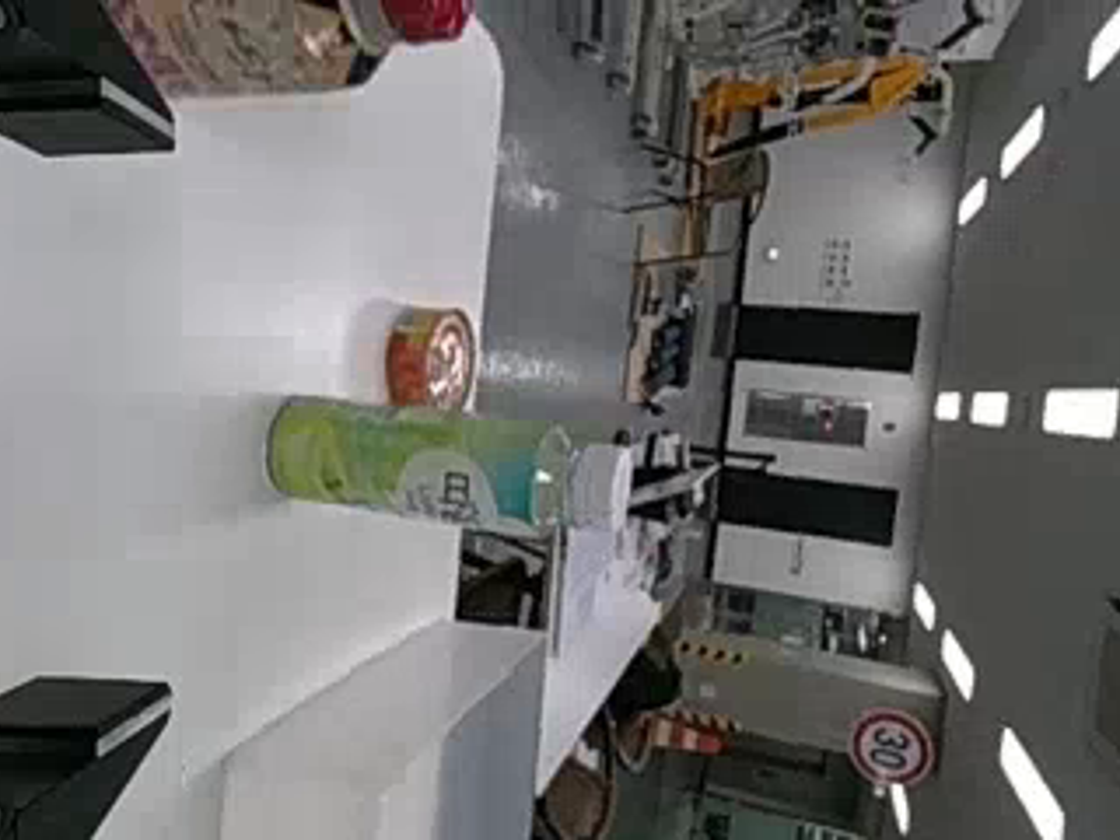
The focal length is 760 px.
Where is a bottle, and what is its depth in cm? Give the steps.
Location: (484, 474)
Edges: (442, 518), (457, 414)
Size in pixels = √((457 − 442)² + (518 − 414)²) = 105 px
True size ≈ 4.9 cm
Distance = focal length × true size / size in pixels = 760 × 4.9 / 105 = 35.5 cm
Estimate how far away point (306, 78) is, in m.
0.253
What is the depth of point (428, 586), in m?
0.594
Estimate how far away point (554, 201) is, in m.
3.469
